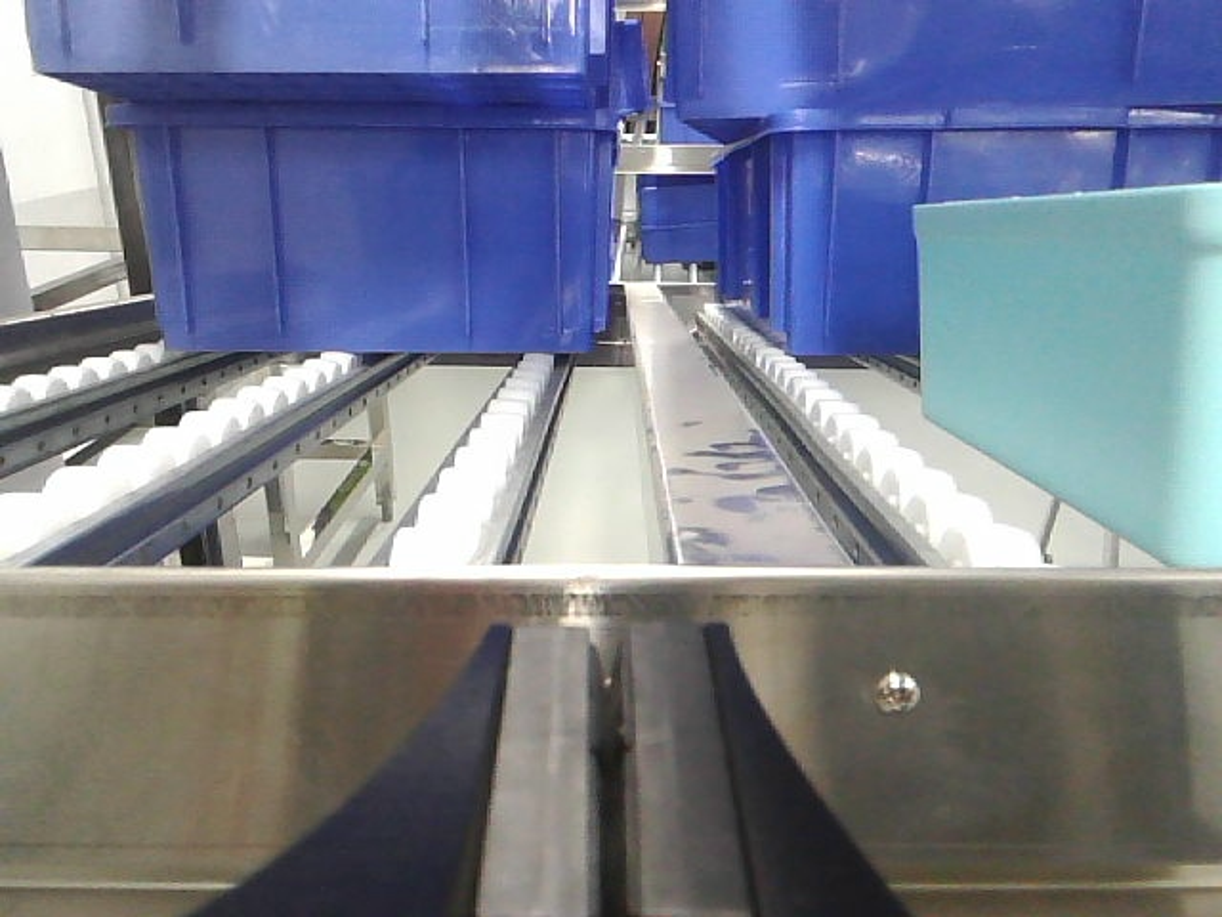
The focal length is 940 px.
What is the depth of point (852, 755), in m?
0.203
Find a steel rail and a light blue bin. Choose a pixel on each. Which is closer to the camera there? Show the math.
Steel rail: pixel (955, 726), depth ≈ 20.1 cm
Light blue bin: pixel (1081, 363), depth ≈ 31.1 cm
Depths: 20.1 < 31.1
Closer: steel rail
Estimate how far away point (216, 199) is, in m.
0.677
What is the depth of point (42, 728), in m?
0.205
